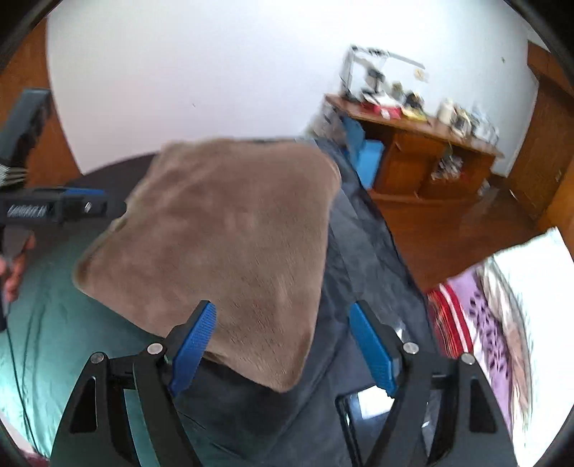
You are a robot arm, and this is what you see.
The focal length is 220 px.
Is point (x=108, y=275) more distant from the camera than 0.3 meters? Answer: no
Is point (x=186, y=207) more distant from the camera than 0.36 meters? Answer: no
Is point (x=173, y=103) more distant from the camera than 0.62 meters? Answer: yes
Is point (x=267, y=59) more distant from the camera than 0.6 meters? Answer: yes
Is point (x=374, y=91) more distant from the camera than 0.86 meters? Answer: yes
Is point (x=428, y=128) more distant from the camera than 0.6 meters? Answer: yes
